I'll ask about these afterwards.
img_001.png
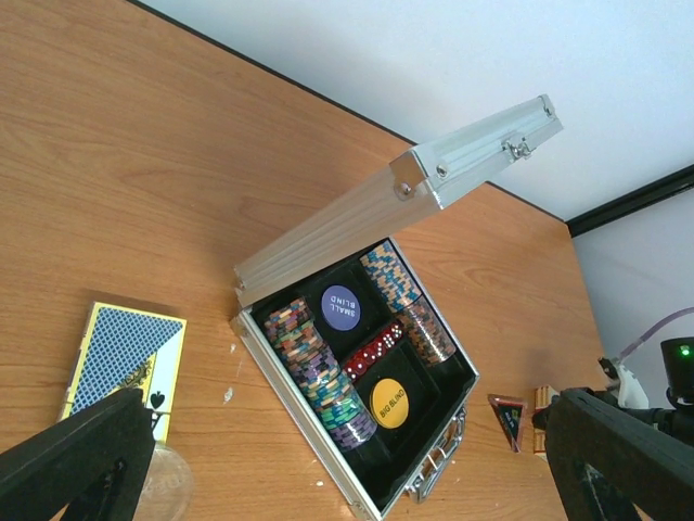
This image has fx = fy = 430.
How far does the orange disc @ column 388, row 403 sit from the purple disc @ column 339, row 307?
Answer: Approx. 10.6 cm.
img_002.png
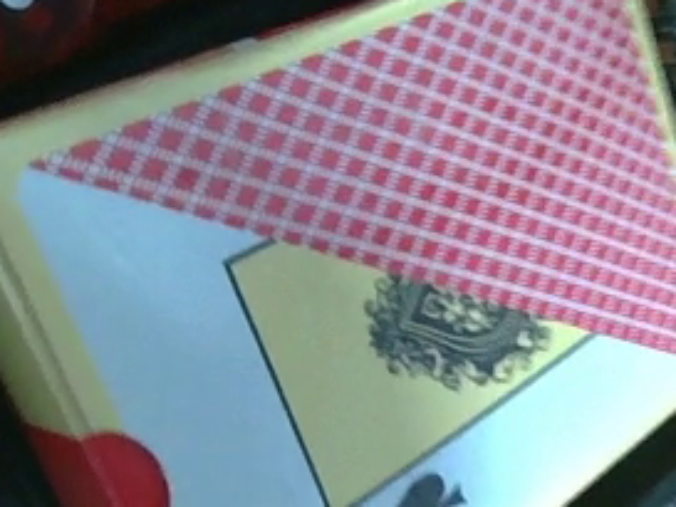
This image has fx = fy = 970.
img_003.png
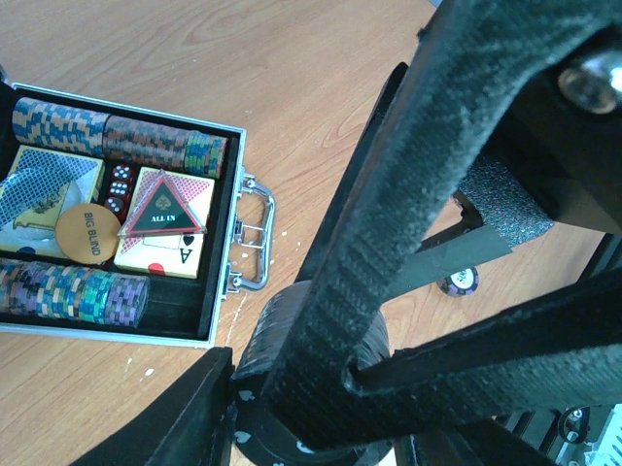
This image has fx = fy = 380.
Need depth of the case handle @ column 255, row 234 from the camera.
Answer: Approx. 36.7 cm.
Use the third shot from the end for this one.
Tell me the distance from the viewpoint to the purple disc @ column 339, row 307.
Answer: Approx. 42.9 cm.
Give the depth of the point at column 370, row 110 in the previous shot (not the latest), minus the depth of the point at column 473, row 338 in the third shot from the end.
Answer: -44.2 cm.
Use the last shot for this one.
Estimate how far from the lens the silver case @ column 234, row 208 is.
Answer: Approx. 33.7 cm.
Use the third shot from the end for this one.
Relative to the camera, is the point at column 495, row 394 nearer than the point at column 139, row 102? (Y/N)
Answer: N.
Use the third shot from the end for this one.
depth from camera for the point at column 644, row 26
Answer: Approx. 49.0 cm.
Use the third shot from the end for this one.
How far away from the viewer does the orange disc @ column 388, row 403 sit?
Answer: Approx. 41.8 cm.
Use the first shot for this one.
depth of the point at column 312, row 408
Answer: Approx. 35.4 cm.
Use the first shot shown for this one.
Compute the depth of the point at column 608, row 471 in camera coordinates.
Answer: Approx. 7.3 cm.
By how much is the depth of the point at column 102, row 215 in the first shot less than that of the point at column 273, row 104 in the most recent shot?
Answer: 8.8 cm.
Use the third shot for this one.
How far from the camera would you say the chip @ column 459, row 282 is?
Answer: Approx. 38.5 cm.
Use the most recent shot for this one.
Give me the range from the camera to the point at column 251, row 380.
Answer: Approx. 7.8 cm.
